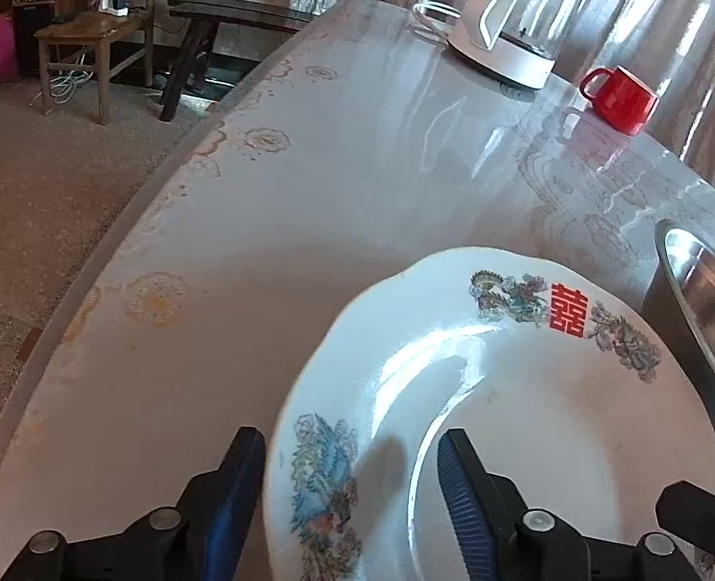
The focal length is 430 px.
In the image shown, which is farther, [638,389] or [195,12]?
[195,12]

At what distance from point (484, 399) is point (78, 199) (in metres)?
1.436

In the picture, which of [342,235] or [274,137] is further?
[274,137]

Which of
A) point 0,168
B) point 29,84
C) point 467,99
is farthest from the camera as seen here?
point 29,84

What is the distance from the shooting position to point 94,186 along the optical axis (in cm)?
121.2

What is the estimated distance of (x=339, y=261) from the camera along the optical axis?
0.598ft

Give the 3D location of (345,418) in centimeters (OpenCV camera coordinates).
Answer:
(-0.3, 3.3, 10.4)

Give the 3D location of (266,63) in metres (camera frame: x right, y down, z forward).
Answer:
(-0.070, -0.179, 0.294)

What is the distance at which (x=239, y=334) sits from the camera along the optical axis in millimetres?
147

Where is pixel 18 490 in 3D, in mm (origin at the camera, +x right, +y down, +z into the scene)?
(-104, 59, 88)

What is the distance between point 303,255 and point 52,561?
0.482ft

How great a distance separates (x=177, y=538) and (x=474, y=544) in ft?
0.199

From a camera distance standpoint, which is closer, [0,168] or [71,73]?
[0,168]

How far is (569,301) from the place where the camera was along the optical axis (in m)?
0.163

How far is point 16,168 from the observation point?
1.157m

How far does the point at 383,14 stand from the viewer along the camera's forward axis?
0.499m

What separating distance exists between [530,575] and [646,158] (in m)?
0.639

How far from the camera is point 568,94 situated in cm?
53.3

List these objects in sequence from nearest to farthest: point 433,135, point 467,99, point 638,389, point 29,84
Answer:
point 638,389 → point 433,135 → point 467,99 → point 29,84

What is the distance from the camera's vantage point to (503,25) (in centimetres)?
39.7

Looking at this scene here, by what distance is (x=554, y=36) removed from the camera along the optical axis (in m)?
0.405

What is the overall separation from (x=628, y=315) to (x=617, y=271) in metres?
0.110

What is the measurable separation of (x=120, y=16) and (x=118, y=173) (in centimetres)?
76.9
